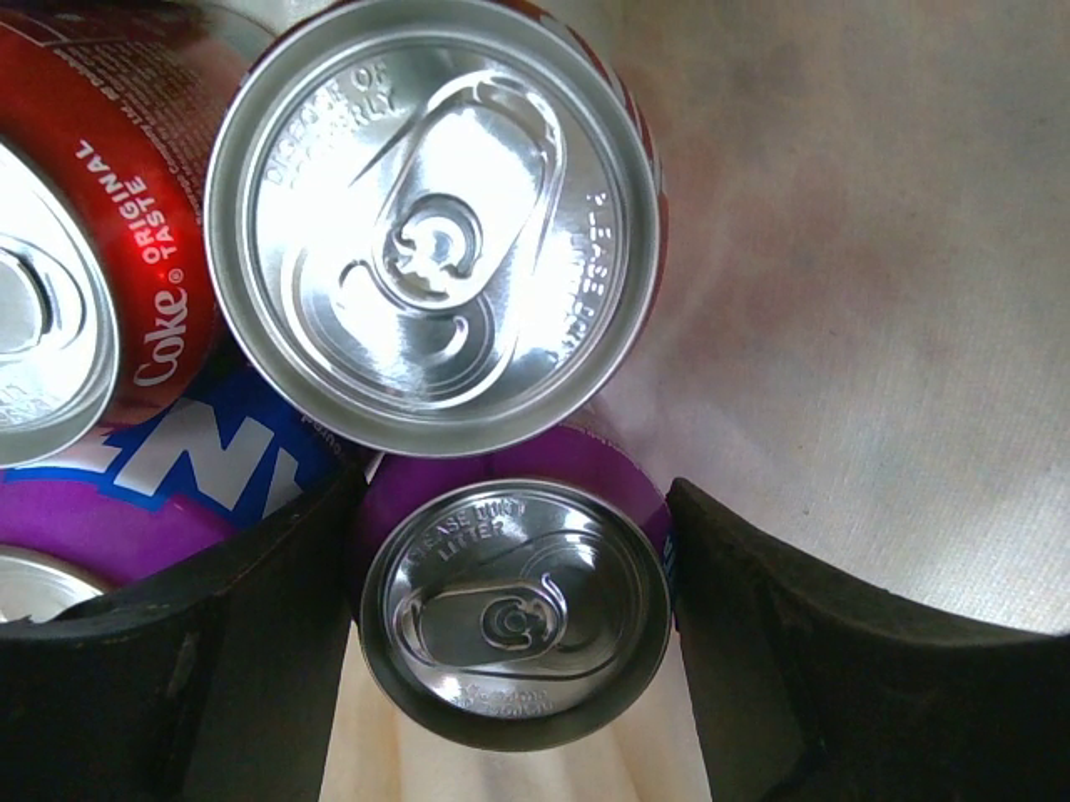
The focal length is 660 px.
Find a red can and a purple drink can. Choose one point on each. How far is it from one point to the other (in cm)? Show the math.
Red can: pixel (117, 91), depth ≈ 9.2 cm
Purple drink can: pixel (510, 588), depth ≈ 10.7 cm
Offset in the image plane ≈ 9.3 cm
Depth offset = 10.7 − 9.2 = 1.5 cm
Distance = √(offset in the image plane² + depth offset²) = √(9.3² + 1.5²) = 9.4 cm
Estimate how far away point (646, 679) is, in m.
0.114
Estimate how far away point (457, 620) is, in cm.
10.9
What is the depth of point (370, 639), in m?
0.110
